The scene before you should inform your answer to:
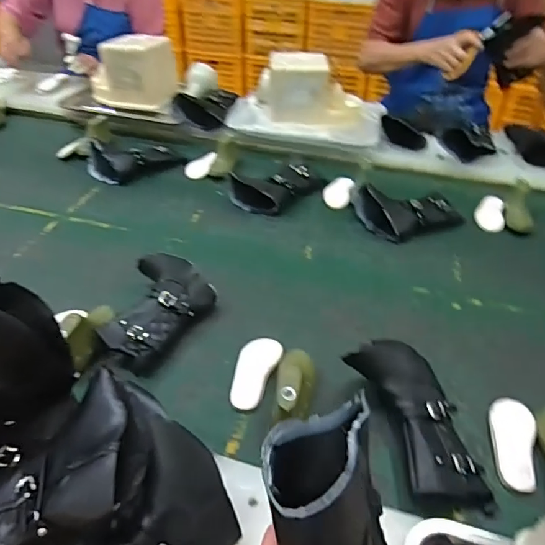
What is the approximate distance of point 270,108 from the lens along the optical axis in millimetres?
1268

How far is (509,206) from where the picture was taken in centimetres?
101.7

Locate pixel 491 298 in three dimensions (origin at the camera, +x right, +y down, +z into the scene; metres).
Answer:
(0.384, 0.045, 0.834)

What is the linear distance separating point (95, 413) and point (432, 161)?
985 mm

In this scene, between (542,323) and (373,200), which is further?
(373,200)

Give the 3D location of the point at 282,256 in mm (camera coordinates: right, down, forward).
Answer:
(18, -31, 904)

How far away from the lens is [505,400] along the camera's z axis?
2.120ft

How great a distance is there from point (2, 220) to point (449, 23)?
4.317ft

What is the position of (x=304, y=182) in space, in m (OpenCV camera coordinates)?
(0.072, -0.202, 1.068)

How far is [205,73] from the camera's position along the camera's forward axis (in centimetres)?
134.3

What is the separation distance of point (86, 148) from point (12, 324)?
2.946 ft

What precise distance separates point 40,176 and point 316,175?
65.9 centimetres

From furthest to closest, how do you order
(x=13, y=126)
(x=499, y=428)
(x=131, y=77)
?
(x=13, y=126)
(x=131, y=77)
(x=499, y=428)

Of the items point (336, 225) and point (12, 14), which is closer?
point (336, 225)

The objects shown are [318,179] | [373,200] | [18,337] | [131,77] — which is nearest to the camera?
[18,337]

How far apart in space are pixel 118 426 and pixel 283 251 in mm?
550

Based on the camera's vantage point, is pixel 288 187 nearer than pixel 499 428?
No

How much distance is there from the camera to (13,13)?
5.266 ft

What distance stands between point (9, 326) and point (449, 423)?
51.2 centimetres

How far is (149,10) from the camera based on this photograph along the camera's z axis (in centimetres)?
167.8

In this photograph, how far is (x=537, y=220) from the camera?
100.0 cm

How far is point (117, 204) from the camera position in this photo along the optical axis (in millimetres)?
1032

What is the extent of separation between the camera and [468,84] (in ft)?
4.858
